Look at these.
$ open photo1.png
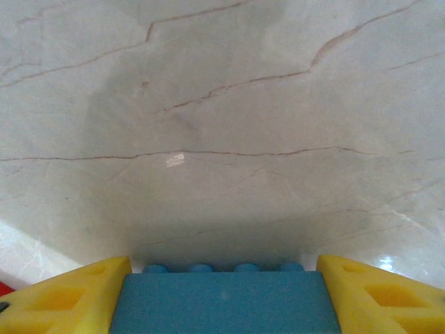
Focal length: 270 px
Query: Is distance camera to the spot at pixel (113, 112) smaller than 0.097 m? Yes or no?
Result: yes
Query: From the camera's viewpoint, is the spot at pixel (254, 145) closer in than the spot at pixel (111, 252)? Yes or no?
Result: yes
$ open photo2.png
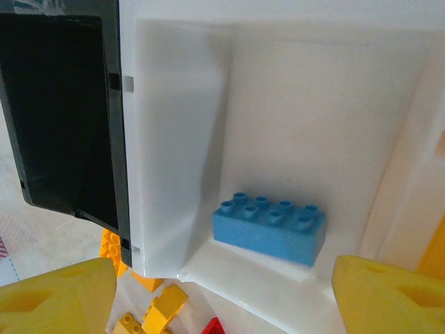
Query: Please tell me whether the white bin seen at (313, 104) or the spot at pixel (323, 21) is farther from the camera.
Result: the white bin seen at (313, 104)
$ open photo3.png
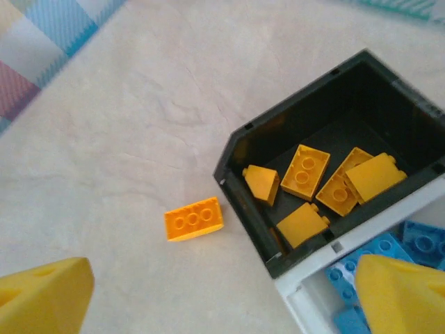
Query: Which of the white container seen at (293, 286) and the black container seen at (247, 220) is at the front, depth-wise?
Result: the white container
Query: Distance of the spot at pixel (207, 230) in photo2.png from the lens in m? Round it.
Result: 0.21 m
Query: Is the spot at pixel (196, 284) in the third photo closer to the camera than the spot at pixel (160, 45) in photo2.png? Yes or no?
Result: no
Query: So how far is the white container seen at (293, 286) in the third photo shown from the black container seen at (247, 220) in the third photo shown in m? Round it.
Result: 0.07 m
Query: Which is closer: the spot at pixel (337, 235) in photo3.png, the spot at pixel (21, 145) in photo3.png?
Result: the spot at pixel (337, 235) in photo3.png
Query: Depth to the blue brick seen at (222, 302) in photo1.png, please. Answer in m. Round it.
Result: 0.07 m
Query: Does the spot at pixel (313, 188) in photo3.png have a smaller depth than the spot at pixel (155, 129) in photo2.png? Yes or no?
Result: no
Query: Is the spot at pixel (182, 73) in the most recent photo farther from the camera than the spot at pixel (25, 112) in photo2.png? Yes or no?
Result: yes
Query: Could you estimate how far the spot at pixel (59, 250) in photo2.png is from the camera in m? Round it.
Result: 0.40 m
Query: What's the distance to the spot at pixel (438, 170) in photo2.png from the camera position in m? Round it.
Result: 0.07 m
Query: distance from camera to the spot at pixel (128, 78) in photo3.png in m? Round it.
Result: 0.44 m
